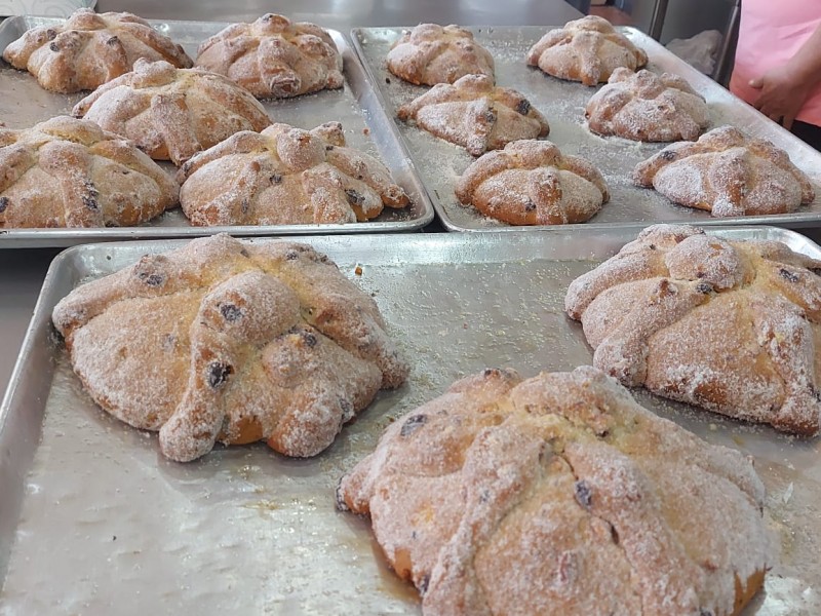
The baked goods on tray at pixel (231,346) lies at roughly 785 mm from the camera.
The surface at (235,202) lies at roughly 960 mm from the camera.
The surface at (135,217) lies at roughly 965 mm from the camera.
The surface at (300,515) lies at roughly 757 mm from the camera.
